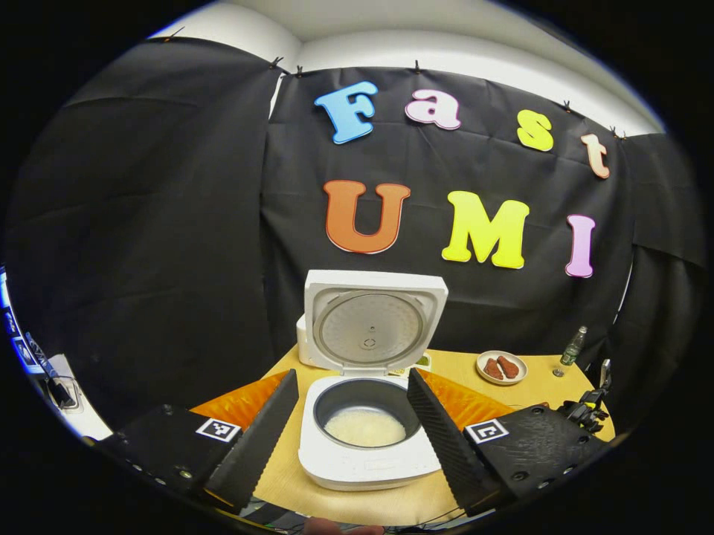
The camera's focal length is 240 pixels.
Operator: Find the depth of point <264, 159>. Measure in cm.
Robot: 78.7 cm or so.
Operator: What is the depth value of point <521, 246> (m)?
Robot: About 0.740 m.
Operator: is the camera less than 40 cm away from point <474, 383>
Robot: No
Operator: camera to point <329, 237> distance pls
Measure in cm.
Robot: Somewhere near 85.3 cm.
